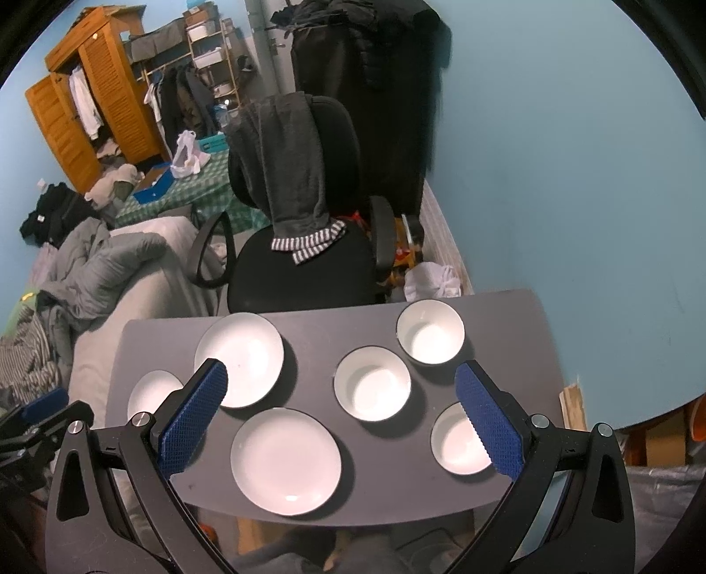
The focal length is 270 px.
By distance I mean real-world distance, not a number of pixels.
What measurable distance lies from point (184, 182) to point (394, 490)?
5.800ft

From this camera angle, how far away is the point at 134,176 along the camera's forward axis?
1.50 meters

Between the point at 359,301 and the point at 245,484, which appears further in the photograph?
the point at 359,301

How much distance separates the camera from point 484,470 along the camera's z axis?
11.85 inches

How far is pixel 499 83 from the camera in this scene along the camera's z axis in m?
0.38

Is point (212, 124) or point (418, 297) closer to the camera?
point (418, 297)

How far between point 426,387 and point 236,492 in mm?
353

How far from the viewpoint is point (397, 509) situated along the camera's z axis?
290mm

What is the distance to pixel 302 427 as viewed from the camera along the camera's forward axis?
366mm

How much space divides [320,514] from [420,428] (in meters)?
0.20

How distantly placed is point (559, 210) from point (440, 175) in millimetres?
625

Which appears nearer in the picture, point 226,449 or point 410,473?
point 410,473

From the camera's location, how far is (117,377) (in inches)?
17.06

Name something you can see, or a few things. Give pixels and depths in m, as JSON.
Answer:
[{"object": "grey rectangular table", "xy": [309, 327], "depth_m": 0.473}, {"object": "black office chair", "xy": [304, 265], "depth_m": 0.822}]

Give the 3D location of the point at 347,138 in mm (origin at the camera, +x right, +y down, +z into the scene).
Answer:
(16, -415, 683)

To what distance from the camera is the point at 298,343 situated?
1.502 ft

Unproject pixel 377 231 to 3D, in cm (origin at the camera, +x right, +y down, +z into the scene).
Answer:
(8.7, -13.8, 65.5)

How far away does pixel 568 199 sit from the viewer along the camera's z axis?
12.18 inches
